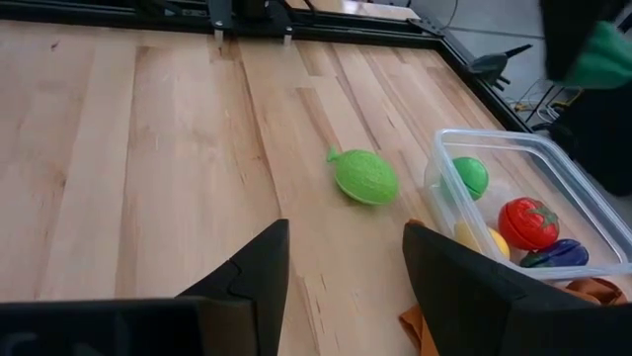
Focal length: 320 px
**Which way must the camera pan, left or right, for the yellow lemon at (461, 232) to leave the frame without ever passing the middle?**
left

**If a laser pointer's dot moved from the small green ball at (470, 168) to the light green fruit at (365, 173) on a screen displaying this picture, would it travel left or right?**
left

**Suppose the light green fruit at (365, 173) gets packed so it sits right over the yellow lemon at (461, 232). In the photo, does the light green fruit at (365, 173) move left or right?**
right

